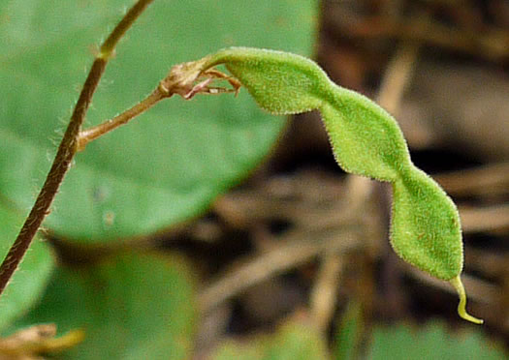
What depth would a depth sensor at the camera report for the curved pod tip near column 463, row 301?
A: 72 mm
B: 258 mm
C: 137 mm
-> A
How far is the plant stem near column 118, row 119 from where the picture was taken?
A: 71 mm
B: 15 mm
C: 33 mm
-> A
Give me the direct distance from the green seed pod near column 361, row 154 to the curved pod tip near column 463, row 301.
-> 10 mm.
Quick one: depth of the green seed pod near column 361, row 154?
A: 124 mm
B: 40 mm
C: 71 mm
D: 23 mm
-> C
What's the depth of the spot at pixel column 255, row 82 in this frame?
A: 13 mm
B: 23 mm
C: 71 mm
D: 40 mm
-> C
